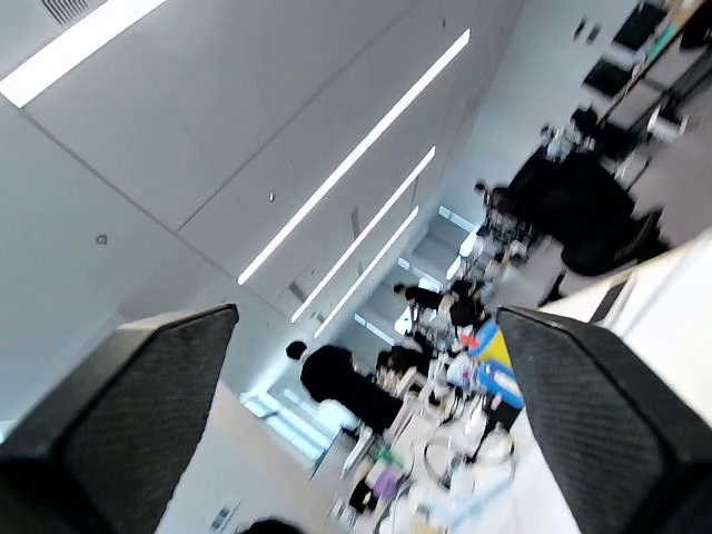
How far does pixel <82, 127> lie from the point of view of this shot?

1.61m

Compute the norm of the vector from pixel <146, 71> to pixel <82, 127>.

0.40m

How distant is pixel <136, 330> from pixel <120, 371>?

0.01m

